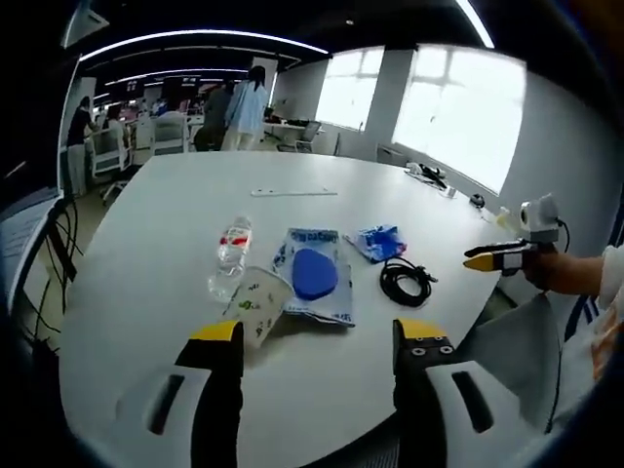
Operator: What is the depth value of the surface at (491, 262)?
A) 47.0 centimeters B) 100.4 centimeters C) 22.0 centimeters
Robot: C) 22.0 centimeters
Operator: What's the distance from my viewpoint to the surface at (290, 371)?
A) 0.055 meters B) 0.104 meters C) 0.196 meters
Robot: C) 0.196 meters
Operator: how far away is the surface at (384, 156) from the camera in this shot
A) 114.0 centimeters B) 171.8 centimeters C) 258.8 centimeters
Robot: C) 258.8 centimeters
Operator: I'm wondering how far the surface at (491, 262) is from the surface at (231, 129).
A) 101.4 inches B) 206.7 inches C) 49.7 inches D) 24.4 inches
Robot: A) 101.4 inches
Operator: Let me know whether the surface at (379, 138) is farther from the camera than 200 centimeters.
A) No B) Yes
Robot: B) Yes
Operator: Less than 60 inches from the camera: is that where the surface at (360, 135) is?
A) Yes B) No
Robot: B) No
